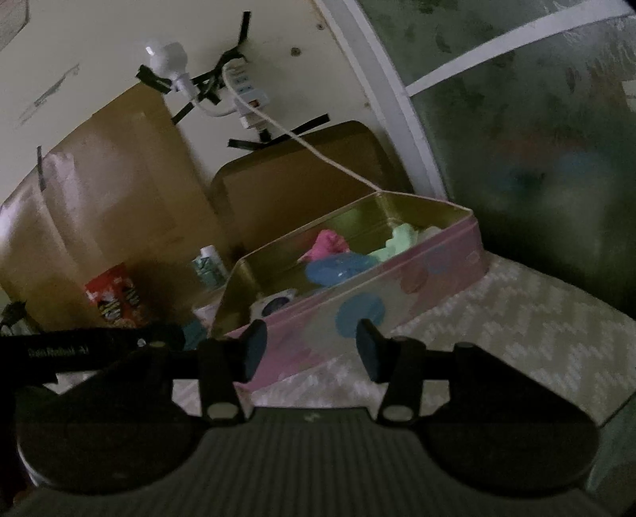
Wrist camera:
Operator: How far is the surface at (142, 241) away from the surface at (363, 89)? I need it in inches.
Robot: ~22.9 in
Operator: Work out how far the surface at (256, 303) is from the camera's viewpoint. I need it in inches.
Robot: ~16.9 in
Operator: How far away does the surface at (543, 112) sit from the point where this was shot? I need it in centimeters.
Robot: ~23.2 cm
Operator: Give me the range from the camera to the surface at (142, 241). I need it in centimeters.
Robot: ~57.6 cm
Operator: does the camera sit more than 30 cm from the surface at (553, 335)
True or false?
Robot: false
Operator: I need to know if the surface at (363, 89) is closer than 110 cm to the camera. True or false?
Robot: true
